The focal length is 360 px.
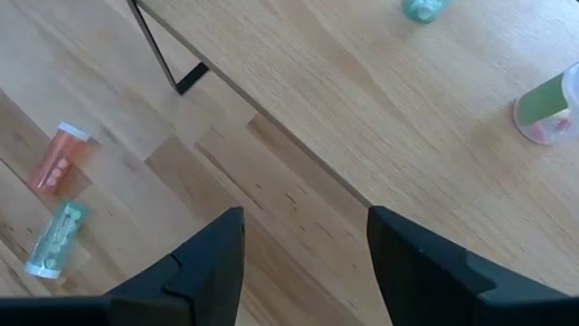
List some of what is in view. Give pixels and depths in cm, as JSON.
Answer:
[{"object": "shelf board", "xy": [382, 80], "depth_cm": 21.3}]

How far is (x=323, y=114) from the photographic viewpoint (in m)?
0.204

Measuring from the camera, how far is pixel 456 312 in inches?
2.52

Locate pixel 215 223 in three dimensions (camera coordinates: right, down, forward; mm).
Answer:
(-19, 16, 92)

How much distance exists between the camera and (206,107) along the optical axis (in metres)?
0.352

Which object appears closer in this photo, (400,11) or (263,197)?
(400,11)

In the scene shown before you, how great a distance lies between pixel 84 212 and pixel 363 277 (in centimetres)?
25.8

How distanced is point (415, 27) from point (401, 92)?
0.154 ft

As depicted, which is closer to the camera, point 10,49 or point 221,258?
point 221,258

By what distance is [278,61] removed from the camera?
0.209 m

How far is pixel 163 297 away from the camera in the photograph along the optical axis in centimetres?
5.7

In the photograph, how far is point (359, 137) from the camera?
203 mm

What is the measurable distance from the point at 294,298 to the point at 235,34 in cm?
22.6

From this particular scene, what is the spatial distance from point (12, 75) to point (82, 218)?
163 mm

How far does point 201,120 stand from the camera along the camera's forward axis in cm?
34.8

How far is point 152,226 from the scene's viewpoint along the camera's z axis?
32.1 centimetres

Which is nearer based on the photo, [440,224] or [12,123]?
[440,224]

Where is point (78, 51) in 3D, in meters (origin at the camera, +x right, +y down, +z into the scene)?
(-0.212, -0.112, 0.353)
